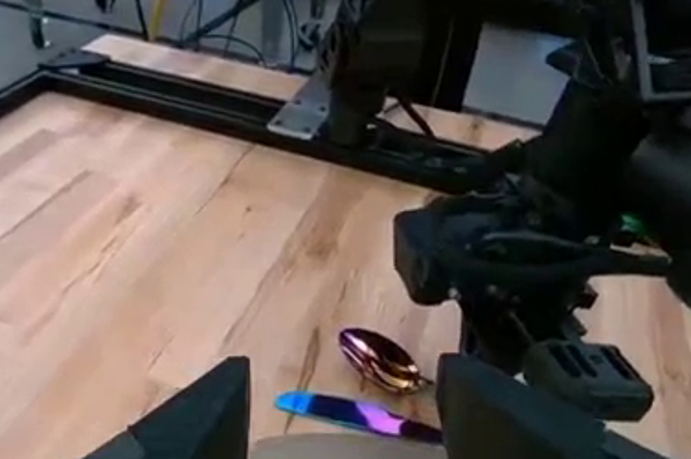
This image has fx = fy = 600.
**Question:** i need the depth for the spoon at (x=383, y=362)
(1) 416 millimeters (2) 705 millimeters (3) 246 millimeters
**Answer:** (1)

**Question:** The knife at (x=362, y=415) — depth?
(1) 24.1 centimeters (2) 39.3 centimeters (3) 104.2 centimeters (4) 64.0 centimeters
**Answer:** (2)

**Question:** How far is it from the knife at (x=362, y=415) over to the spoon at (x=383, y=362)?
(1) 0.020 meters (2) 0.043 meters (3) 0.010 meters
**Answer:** (2)

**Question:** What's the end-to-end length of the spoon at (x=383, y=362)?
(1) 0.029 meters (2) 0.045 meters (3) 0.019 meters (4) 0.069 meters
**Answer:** (4)

